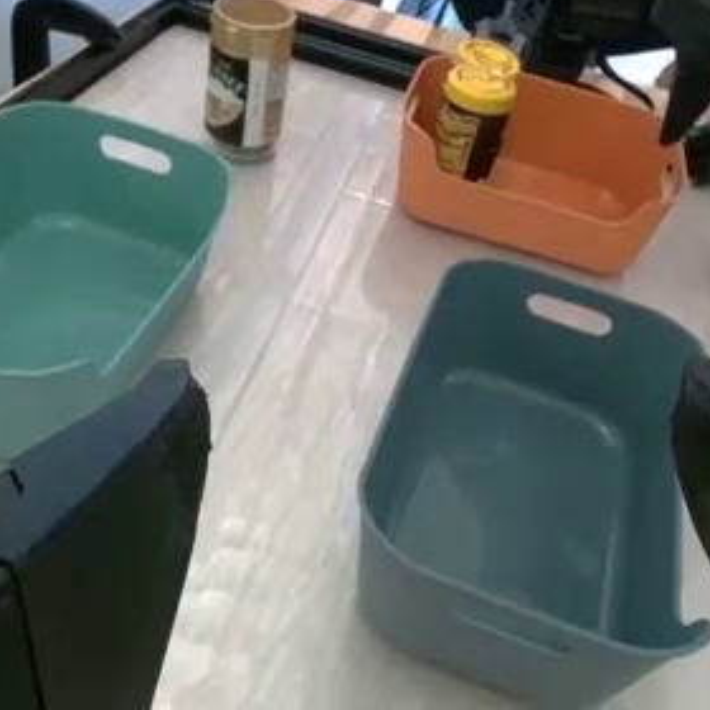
Question: Exceeds 100 mm in width: the yellow-lidded jar near (483, 92)?
Answer: nope

Question: Measure longest side of the yellow-lidded jar near (483, 92). Roughly is fine.
Answer: about 75 mm

